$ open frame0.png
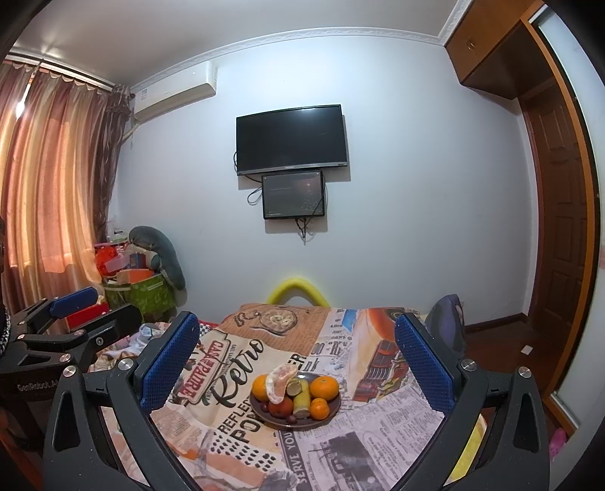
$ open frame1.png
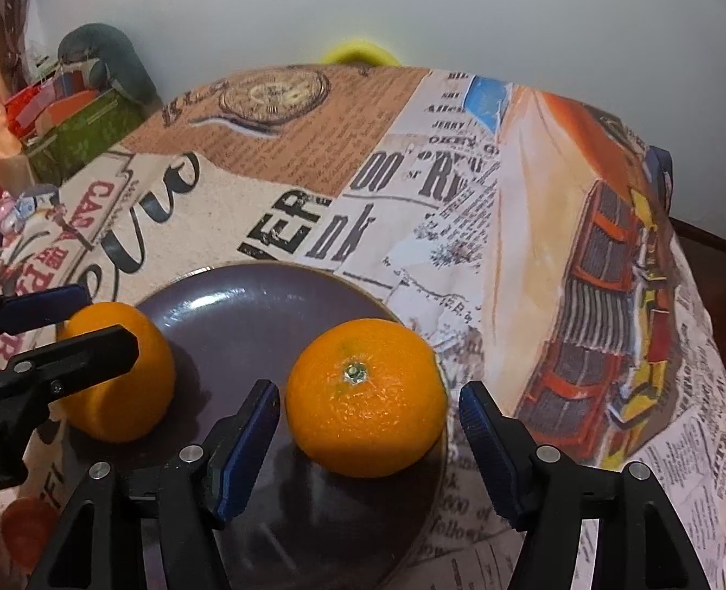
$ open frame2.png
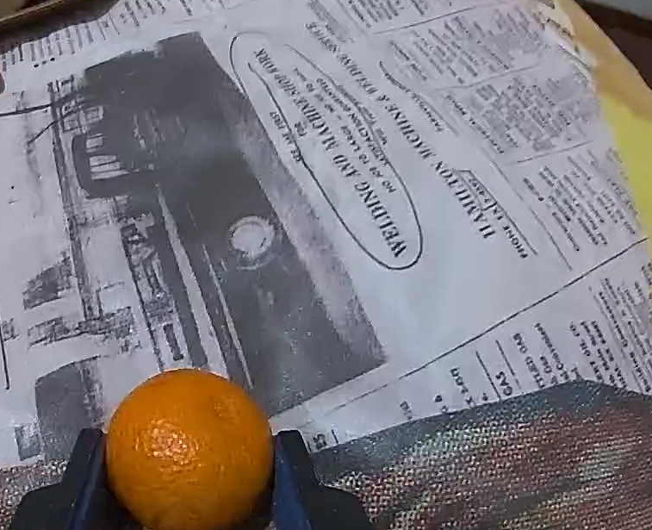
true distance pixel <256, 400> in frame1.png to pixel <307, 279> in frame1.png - 0.10 m
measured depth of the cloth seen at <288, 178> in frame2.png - 0.17 m
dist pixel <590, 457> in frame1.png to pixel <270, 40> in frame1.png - 1.30 m
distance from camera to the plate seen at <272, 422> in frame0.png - 0.35 m
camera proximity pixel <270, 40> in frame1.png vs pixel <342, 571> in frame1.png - Pixel <342, 571> in frame1.png
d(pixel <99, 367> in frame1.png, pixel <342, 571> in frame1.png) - 0.12 m
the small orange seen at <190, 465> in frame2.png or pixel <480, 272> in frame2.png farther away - Pixel <480, 272> in frame2.png
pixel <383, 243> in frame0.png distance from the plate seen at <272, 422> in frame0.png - 1.33 m
